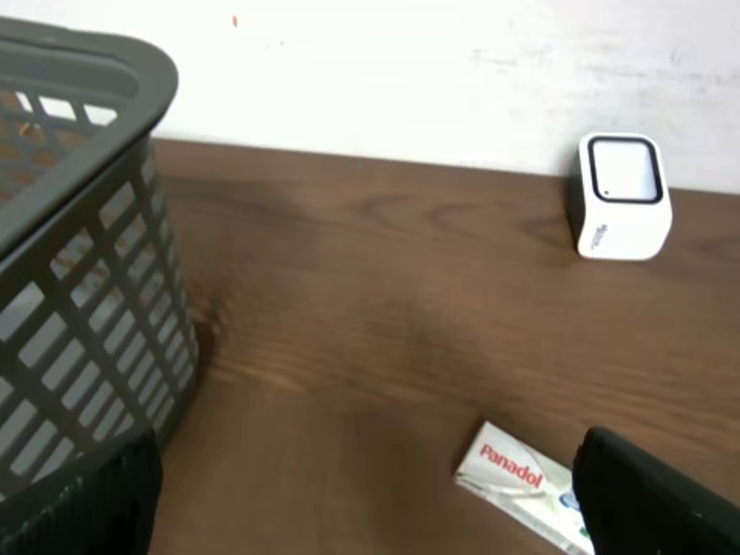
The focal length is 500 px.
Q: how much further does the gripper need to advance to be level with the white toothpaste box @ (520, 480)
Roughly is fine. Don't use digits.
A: Nineteen centimetres.
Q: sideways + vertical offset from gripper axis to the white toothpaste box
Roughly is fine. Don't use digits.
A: Eleven centimetres to the right / twenty-two centimetres down.
